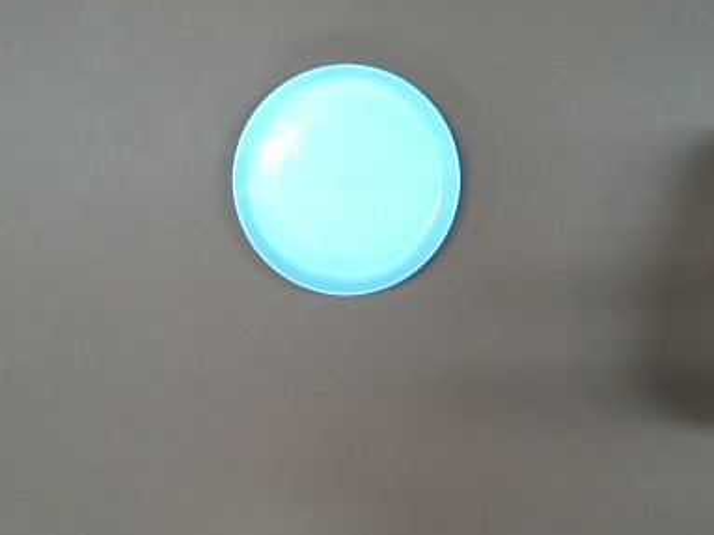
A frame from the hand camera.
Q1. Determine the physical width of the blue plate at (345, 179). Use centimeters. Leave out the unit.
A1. 18.4

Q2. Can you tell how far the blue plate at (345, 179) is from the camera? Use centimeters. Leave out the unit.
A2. 59.8

